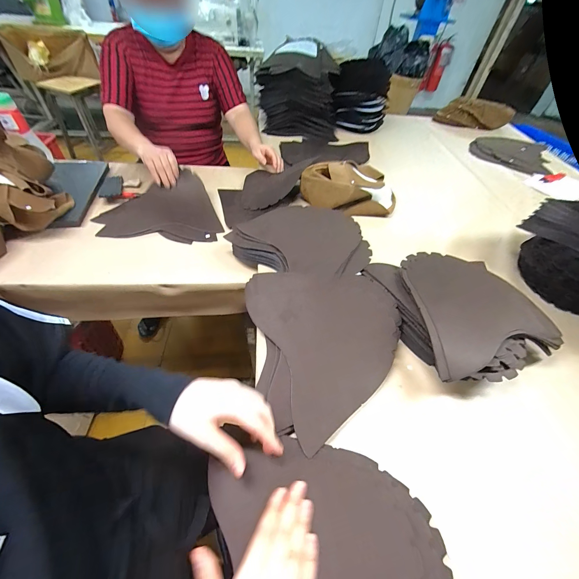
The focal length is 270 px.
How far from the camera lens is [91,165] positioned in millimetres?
780

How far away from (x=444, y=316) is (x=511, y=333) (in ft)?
0.301

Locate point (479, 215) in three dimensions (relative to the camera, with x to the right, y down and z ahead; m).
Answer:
(0.569, -0.222, 0.795)

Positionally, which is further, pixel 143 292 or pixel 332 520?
pixel 143 292

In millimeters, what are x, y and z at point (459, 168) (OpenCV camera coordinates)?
(587, -419, 920)

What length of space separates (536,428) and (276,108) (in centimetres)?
108.4

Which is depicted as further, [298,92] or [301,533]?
[298,92]

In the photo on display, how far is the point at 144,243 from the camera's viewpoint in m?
0.638

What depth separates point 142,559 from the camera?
368 millimetres

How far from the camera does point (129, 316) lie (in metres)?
0.628

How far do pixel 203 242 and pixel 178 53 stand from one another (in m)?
0.575

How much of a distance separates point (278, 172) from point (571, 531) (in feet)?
2.879

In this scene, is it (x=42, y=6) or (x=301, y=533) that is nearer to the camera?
(x=301, y=533)

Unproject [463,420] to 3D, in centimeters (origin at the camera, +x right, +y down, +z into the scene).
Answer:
(25.5, 19.3, 39.1)

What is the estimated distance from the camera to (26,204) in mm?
545

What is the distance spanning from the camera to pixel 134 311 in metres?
0.617

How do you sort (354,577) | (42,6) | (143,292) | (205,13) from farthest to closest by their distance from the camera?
(42,6), (205,13), (143,292), (354,577)

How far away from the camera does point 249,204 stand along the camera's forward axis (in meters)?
0.709

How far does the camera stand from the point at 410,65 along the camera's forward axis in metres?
1.741

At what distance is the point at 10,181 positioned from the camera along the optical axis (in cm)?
55.1

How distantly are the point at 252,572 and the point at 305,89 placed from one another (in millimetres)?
1130

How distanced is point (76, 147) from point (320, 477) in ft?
8.627

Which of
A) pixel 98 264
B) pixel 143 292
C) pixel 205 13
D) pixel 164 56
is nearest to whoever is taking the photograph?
pixel 143 292
